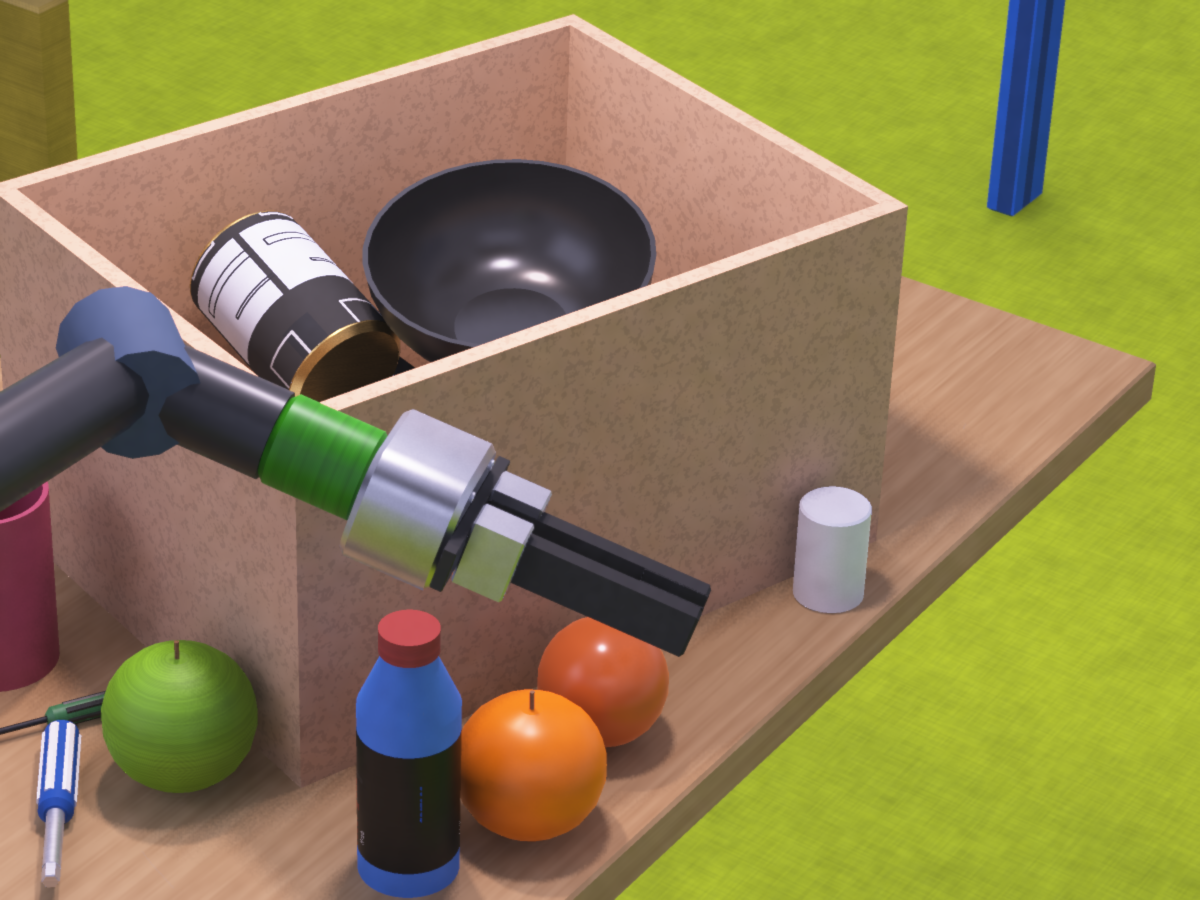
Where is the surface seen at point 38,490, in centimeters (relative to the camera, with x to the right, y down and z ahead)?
(-29.9, 2.2, 172.9)

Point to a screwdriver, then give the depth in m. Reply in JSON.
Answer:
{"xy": [57, 791], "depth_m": 1.639}

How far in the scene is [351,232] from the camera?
1.923m

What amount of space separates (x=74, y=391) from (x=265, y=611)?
0.325 meters

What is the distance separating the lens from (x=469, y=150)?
1.953m

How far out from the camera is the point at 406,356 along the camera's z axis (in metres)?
1.997

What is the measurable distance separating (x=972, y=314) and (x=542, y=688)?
55.1 centimetres

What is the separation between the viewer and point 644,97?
192.1cm

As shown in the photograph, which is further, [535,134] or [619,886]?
[535,134]

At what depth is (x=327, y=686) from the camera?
5.435ft

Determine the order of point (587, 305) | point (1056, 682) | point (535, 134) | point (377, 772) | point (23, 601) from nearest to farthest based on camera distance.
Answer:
point (377, 772) → point (23, 601) → point (587, 305) → point (535, 134) → point (1056, 682)

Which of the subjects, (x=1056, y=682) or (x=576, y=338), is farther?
(x=1056, y=682)

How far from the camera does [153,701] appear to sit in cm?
162.9

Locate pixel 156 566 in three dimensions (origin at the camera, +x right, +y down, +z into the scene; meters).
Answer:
(-0.237, 0.062, 1.735)

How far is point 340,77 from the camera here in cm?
410.0

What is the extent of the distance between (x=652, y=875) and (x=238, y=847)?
1191 millimetres

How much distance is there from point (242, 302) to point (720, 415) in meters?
0.272

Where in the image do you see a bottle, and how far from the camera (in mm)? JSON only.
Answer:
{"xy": [408, 762], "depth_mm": 1562}

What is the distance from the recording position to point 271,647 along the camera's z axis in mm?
1655
